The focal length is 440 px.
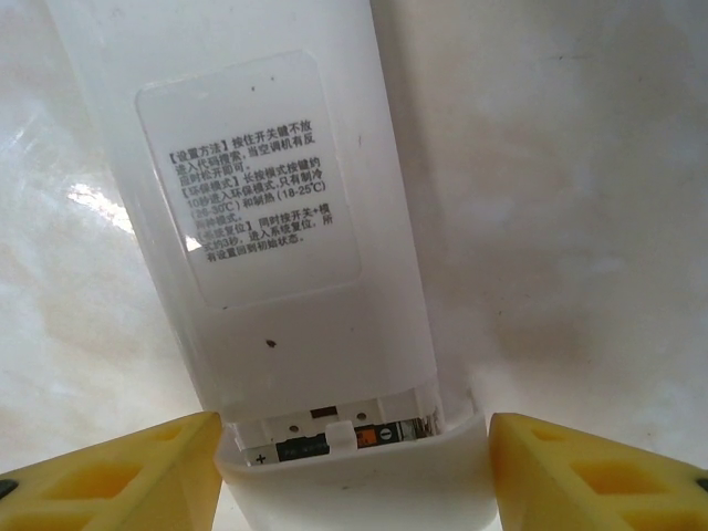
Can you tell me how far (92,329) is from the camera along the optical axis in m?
0.105

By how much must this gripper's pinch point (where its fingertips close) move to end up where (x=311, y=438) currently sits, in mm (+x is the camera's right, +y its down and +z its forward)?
(-10, 2, 4)

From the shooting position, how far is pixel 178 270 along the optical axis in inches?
3.24

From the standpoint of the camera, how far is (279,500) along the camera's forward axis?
88 mm

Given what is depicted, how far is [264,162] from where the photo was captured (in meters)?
0.077

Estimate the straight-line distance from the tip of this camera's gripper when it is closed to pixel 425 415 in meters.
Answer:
0.016

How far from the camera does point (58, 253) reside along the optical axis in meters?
0.099

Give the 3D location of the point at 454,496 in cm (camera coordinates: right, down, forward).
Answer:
(2.0, 4.6, 8.8)

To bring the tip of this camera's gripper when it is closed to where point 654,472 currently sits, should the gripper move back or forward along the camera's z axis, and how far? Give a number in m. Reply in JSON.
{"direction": "back", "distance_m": 0.028}

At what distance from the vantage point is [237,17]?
71 millimetres

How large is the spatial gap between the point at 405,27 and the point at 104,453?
96 millimetres

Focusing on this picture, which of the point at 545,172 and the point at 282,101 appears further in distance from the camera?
the point at 545,172

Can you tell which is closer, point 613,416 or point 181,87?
point 181,87

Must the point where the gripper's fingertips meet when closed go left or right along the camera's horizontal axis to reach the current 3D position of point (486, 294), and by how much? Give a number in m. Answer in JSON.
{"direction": "right", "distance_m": 0.031}

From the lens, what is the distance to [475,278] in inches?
4.07

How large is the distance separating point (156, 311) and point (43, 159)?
0.040 m

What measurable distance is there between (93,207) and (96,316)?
0.027 meters

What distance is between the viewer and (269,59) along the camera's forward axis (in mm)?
73

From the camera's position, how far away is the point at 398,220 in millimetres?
85

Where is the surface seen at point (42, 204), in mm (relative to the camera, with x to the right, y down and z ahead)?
(-69, -15, 95)

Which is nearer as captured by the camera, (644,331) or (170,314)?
(170,314)

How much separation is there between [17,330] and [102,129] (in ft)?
0.201

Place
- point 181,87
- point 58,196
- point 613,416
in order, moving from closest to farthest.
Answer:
point 181,87 < point 58,196 < point 613,416

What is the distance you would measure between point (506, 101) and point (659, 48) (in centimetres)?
3.3

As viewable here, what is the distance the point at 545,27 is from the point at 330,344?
7.7 cm

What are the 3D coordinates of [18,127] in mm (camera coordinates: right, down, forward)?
(-71, -30, 90)

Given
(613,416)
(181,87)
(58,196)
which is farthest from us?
(613,416)
